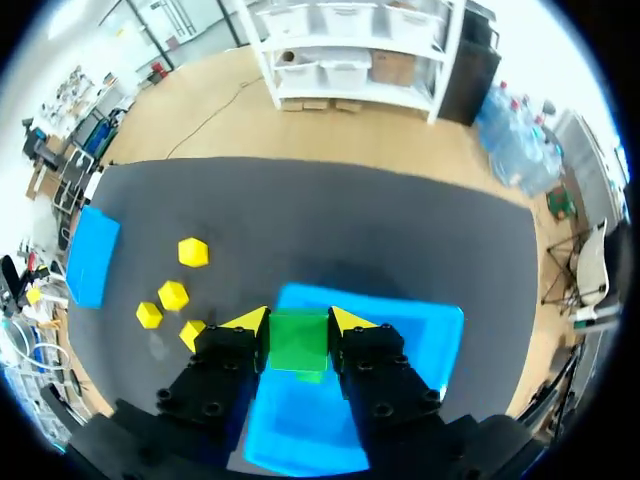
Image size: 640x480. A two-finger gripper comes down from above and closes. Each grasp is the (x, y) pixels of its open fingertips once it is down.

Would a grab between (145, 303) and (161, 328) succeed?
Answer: Yes

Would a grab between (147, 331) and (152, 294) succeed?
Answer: Yes

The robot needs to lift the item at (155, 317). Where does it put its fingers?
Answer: [[144, 328], [161, 300]]

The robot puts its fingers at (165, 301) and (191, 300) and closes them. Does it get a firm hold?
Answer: Yes

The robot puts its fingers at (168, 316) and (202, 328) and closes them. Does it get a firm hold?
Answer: No

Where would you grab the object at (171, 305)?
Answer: [[167, 313], [191, 285]]

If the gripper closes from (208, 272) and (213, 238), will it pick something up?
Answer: No

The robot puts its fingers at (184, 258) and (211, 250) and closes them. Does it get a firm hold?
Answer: Yes

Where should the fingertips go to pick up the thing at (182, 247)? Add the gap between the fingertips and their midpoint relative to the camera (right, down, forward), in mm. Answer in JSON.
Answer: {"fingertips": [[187, 273], [207, 234]], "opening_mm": 67, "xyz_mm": [-162, 31, 280]}

